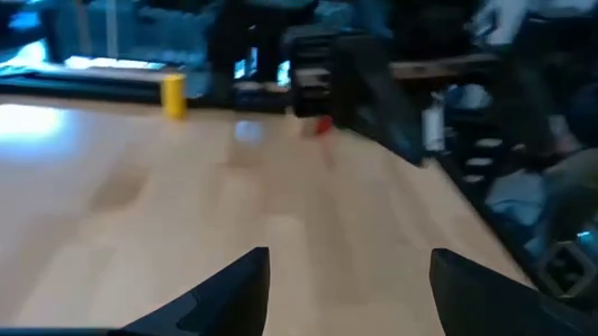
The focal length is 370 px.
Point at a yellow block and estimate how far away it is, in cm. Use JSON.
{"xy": [173, 82], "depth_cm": 56.4}
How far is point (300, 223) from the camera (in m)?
0.404
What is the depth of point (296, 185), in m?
0.463
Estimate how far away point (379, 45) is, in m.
0.190
